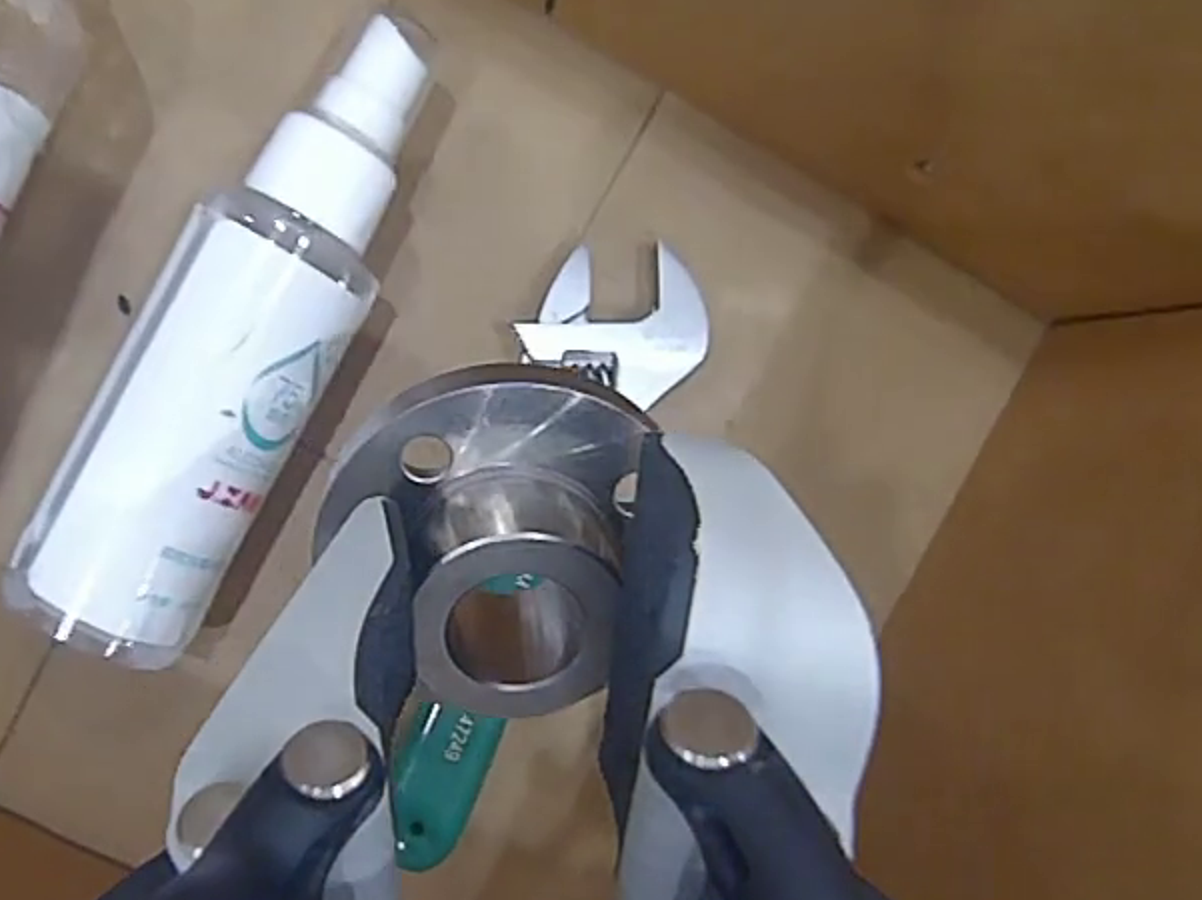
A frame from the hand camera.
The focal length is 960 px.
the white spray bottle breadth: 3.7 centimetres.
more remote of the metal flanged fitting and the white spray bottle: The white spray bottle.
the white spray bottle span: 13.6 centimetres.
estimated depth of the adjustable wrench: 21.4 centimetres.
